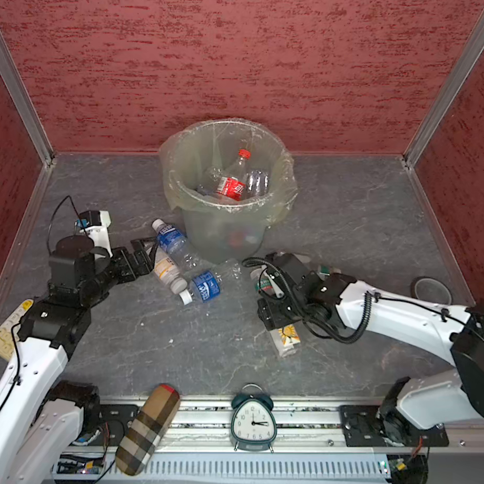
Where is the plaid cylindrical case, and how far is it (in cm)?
(141, 437), 71.3 cm
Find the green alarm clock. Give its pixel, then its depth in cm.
(253, 423), 72.8 cm
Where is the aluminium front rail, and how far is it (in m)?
(193, 424), 0.772 m
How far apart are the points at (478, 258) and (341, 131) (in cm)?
50.3
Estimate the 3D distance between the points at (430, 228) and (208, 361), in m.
0.72
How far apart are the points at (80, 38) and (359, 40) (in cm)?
70.3
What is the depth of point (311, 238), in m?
1.04
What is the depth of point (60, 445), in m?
0.59
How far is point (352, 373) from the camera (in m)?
0.83
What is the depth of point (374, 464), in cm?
72.4
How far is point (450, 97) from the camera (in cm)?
107.0
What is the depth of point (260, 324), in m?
0.89
